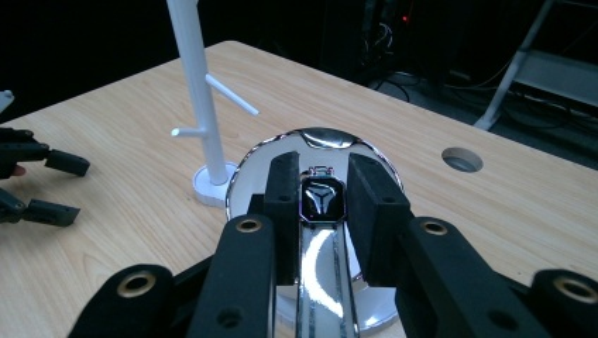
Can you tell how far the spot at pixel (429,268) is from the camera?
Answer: ~6.0 cm
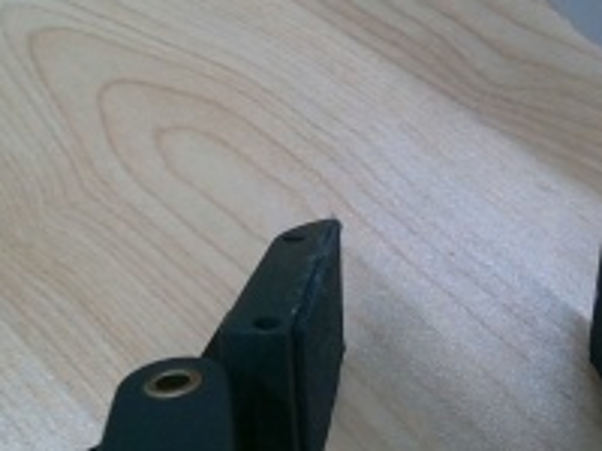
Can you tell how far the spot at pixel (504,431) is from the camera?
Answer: ~9.7 cm
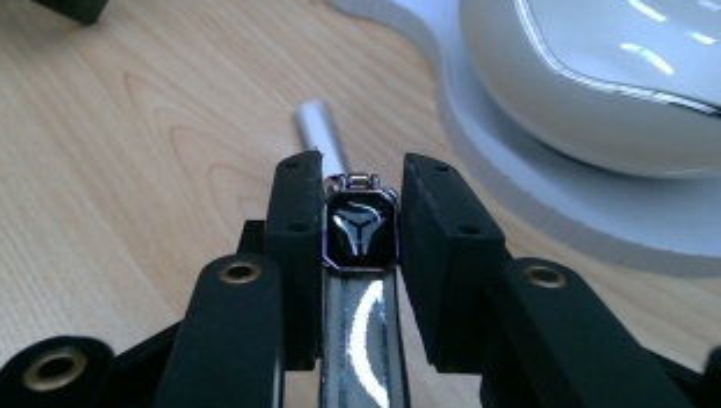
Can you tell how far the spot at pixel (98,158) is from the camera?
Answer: ~20.5 cm
